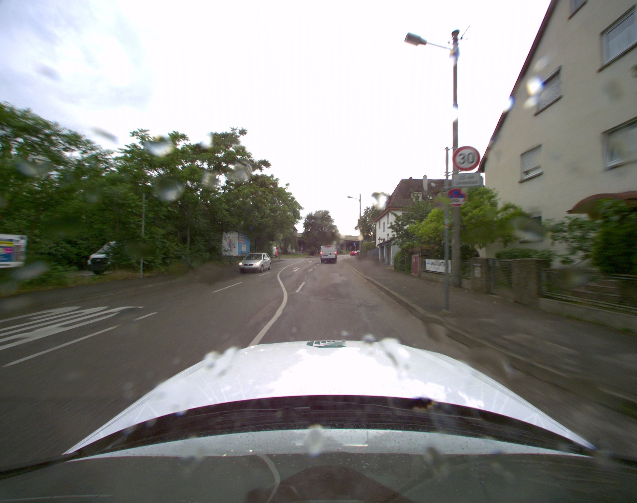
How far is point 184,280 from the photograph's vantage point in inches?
502

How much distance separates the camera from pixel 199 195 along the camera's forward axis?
15211 mm

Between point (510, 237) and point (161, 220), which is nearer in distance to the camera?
point (510, 237)

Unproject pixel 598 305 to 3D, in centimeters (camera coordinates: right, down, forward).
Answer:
(546, 108, 473)

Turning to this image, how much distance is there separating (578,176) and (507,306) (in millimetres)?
6535

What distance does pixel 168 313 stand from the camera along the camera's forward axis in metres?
5.99

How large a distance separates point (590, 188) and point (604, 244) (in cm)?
550

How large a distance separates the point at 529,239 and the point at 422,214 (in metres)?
8.81

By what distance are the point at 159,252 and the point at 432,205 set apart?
63.6 ft

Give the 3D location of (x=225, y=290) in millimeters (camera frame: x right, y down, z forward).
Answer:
(-3933, 1593, 9582)

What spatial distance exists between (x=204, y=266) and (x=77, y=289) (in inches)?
366

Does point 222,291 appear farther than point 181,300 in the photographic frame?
Yes

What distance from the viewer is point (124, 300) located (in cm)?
759

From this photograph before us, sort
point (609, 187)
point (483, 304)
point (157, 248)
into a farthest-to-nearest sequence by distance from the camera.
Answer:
point (157, 248), point (609, 187), point (483, 304)

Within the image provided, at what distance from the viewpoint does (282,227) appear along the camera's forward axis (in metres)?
28.3

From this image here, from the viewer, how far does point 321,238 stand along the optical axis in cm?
7167

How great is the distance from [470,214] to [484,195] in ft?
7.67

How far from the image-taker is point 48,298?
23.1 ft

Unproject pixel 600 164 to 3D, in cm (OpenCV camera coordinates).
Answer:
(900, -273, 773)

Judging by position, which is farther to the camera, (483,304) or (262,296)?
(262,296)

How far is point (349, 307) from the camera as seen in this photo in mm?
6459

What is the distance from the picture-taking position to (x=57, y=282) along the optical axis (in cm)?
868

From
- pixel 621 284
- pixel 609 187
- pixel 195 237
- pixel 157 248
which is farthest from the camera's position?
pixel 195 237
